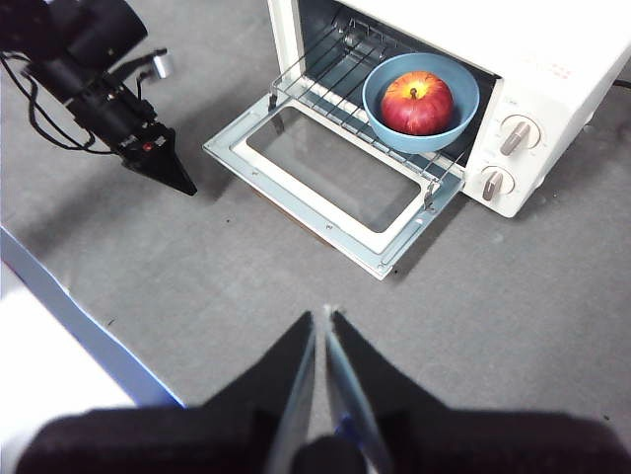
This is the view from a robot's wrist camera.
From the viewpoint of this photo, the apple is 45 centimeters away.
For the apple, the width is 7 centimeters.
